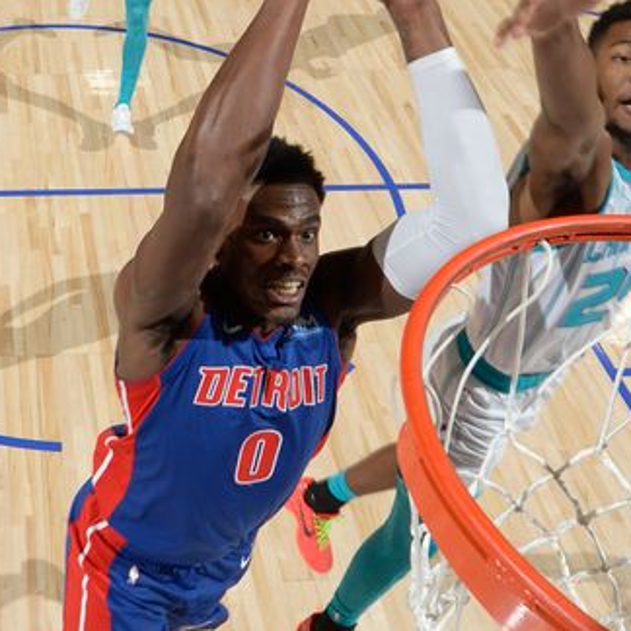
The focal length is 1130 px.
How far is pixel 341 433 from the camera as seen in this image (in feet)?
15.6

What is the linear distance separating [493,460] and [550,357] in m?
0.36

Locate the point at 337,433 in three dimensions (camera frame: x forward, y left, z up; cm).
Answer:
(474, -8, -48)

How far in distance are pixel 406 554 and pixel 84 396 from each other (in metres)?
1.87

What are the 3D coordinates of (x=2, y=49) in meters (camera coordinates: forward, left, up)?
(6.73, 1.94, 1.65)

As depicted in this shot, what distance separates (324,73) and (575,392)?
2798 millimetres

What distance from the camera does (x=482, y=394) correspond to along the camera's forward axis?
3282 millimetres

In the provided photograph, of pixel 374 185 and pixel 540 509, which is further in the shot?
pixel 374 185

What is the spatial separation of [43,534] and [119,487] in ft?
5.59

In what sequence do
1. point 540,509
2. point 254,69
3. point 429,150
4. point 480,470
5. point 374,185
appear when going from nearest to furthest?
point 254,69 → point 429,150 → point 480,470 → point 540,509 → point 374,185

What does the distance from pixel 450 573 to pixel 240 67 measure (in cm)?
119

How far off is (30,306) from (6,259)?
1.17 feet

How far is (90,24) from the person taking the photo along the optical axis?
7.03m

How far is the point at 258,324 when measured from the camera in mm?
2493

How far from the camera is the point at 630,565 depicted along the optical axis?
435 cm

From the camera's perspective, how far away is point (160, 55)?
687 cm

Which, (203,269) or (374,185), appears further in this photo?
(374,185)

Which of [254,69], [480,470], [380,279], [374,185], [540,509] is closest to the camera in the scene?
[254,69]

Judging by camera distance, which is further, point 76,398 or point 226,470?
point 76,398

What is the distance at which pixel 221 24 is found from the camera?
7.25 m

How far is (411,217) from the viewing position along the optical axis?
2.46 metres

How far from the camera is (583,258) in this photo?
310cm

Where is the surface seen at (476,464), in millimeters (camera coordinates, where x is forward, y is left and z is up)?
(3163, -421, -394)
